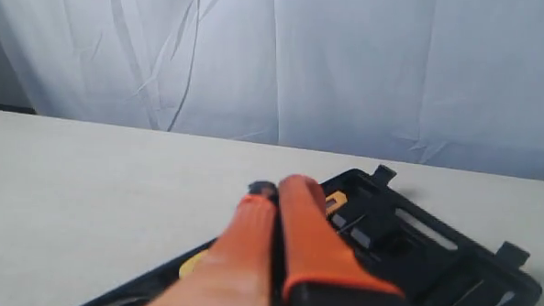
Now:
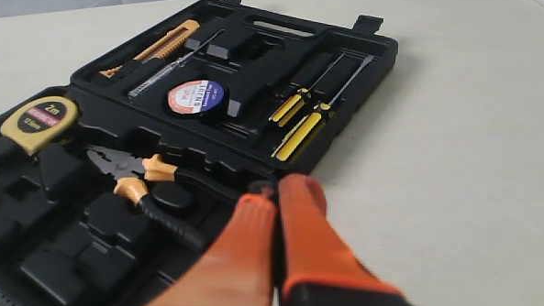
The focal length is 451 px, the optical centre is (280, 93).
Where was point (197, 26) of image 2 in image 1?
[345, 200]
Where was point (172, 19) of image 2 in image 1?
[323, 185]
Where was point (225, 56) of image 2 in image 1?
[367, 245]
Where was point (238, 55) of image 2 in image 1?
[379, 247]
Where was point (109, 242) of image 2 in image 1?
out of view
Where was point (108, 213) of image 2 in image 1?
out of view
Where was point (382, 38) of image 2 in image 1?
[525, 276]
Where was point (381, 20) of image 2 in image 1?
[527, 255]
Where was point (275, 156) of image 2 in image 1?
out of view
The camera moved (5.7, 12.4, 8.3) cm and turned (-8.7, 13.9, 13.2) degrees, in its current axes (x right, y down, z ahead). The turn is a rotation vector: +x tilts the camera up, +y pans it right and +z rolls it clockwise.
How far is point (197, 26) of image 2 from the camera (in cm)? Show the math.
In image 1: (345, 200)
Lens distortion: small
Without the rotation = (345, 200) rotated by (8.7, -13.9, -13.2) degrees = (250, 125)
Shift in y = 125 - 26 = 99 px
Pixels from centre = 125 - 93 = 32 px
Depth = (focal length * move down - pixels from centre * move ahead) / shift = (451 * 12.4 - 32 * 8.3) / 99 = (5592.4 - 265.6) / 99 = 5326.8 / 99 = 53.8 cm
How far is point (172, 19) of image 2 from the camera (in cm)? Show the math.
In image 1: (323, 185)
Lens distortion: small
Without the rotation = (323, 185) rotated by (8.7, -13.9, -13.2) degrees = (226, 116)
Shift in y = 116 - 19 = 97 px
Pixels from centre = 116 - 93 = 23 px
Depth = (focal length * move down - pixels from centre * move ahead) / shift = (451 * 12.4 - 23 * 8.3) / 97 = (5592.4 - 190.9) / 97 = 5401.5 / 97 = 55.7 cm
